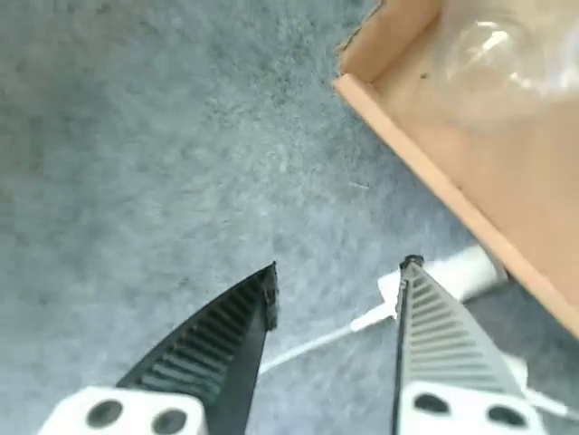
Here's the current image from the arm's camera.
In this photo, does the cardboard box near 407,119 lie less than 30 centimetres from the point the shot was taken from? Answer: yep
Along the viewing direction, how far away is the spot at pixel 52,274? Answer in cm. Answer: about 21.3 centimetres
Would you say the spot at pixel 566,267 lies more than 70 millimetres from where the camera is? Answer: yep
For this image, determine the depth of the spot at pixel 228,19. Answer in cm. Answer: about 16.5 centimetres
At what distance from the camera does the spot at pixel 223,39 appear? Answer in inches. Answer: about 6.6 inches
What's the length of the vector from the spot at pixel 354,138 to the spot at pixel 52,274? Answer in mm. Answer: about 169 millimetres
